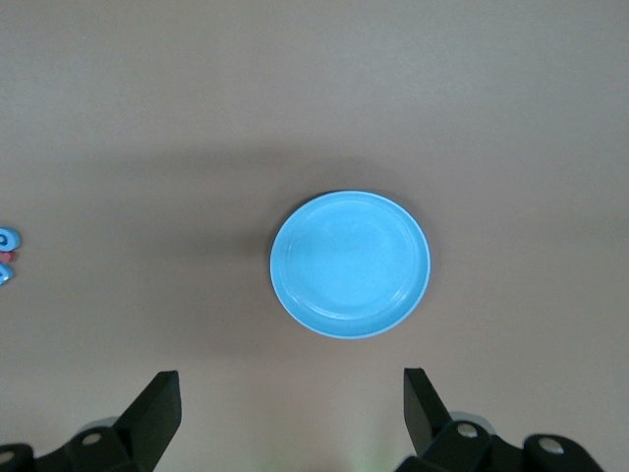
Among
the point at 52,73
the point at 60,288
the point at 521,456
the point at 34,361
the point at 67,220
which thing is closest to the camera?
the point at 521,456

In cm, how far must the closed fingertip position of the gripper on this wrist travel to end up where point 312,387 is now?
42.4

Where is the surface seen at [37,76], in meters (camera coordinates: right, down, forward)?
(-0.321, -0.185, 0.433)

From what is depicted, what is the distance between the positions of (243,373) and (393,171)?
1.162ft

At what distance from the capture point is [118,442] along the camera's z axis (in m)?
0.103

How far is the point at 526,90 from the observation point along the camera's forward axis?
1.373ft

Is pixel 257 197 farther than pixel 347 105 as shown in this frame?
Yes

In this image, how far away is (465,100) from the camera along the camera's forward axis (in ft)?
1.392

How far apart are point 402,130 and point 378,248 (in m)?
0.145

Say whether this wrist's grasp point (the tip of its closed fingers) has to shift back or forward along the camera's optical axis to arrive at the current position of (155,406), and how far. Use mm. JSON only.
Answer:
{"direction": "back", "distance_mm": 38}

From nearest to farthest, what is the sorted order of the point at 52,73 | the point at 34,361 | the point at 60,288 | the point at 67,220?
1. the point at 52,73
2. the point at 67,220
3. the point at 60,288
4. the point at 34,361

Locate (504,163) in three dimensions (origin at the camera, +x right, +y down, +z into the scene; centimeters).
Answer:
(22.1, -8.7, 44.4)

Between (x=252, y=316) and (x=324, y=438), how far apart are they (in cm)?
23.5

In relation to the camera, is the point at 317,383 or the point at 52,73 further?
the point at 317,383

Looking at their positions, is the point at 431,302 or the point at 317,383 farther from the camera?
the point at 317,383

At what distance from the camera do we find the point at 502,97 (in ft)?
1.383

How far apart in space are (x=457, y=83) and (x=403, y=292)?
25.6cm

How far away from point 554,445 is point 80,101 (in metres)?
0.526

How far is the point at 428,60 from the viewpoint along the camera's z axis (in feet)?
1.354

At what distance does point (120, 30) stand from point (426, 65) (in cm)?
33.8

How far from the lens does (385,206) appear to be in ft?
1.489

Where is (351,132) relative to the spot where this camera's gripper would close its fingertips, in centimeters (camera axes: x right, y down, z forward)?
(5.1, -18.2, 27.7)

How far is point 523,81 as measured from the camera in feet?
1.363

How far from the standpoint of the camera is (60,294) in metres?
0.522

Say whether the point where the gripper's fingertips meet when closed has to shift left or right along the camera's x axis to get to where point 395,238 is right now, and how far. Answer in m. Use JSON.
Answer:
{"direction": "right", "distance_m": 0.109}

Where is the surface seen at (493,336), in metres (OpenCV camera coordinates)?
(0.242, 0.136, 0.517)

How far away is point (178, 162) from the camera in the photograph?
45.9cm
